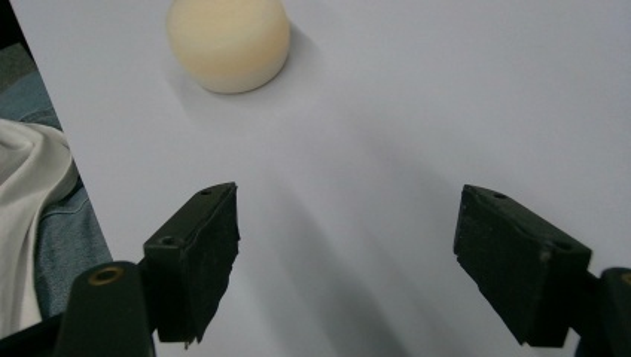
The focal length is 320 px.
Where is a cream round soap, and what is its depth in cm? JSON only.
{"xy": [228, 33], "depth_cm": 16.2}
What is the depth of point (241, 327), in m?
0.13
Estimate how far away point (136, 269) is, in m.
0.06
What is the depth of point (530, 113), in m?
0.16
